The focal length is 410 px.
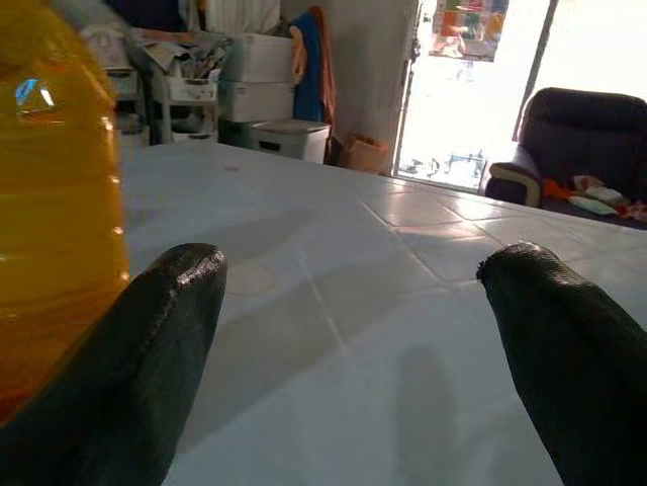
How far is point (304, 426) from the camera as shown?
18.5 centimetres

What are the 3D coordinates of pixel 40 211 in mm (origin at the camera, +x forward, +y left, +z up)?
(123, 84, 8)

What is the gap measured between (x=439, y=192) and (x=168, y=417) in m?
0.542

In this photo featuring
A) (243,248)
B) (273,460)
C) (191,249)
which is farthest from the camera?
(243,248)

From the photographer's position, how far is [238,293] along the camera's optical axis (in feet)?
0.932

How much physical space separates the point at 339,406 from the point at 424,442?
0.042 meters

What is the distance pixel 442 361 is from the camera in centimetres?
23.6

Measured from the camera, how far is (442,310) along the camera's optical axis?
287 millimetres

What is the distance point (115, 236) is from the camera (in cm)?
14.5

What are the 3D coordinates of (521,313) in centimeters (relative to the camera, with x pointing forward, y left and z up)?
(8.3, -4.0, -1.5)

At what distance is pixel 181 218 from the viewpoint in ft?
1.321

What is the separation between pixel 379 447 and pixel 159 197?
36.5 cm

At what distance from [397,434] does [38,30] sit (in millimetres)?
199

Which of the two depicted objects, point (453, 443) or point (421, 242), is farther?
point (421, 242)

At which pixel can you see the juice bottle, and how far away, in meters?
(56, 213), 0.126 meters

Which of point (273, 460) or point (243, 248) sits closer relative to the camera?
point (273, 460)

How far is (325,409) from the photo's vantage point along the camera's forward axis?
196 millimetres

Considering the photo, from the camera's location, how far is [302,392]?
0.205 meters
